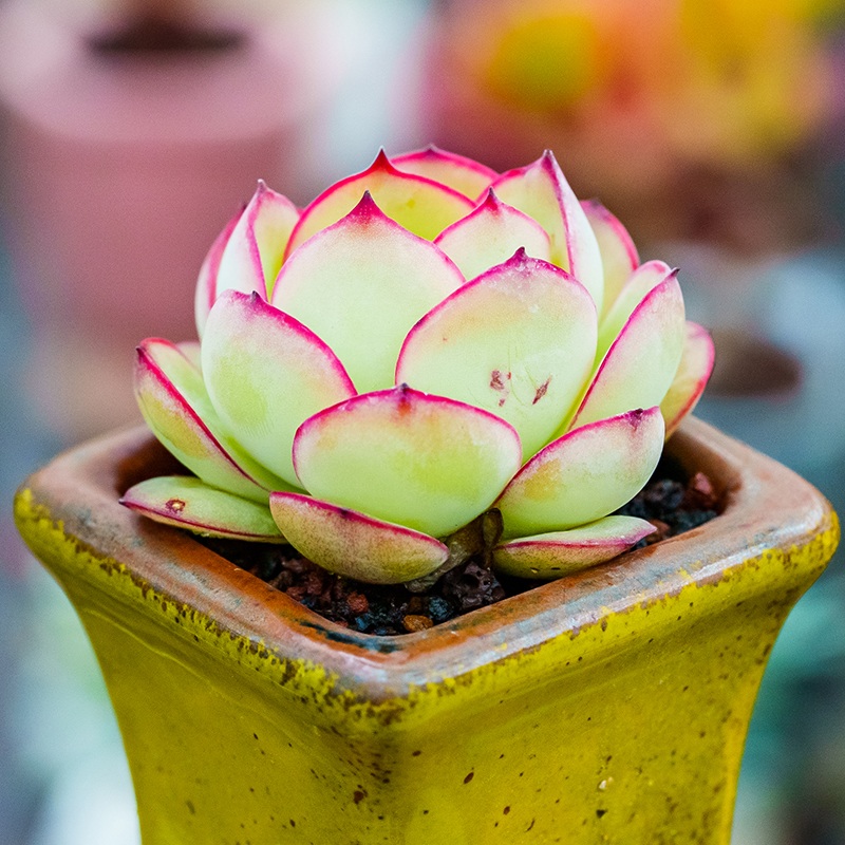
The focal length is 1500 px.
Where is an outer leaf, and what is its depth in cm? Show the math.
Pixel: (408, 457)
Endpoints: (294, 449), (518, 466)
Size in the image = sqrt((518 - 294)^2 + (466 - 449)^2) = 225 px
Actual size ≈ 2.2 cm
Distance = focal length * actual size / size in the image = 1500 * 2.2 / 225 = 14.7 cm
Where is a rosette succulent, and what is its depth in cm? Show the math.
Pixel: (421, 376)
Endpoints: (138, 401), (709, 342)
Size in the image = sqrt((709 - 138)^2 + (401 - 342)^2) = 574 px
Actual size ≈ 5.9 cm
Distance = focal length * actual size / size in the image = 1500 * 5.9 / 574 = 15.4 cm
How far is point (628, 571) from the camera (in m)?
0.155
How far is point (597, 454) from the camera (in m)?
0.153
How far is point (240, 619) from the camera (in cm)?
15.0
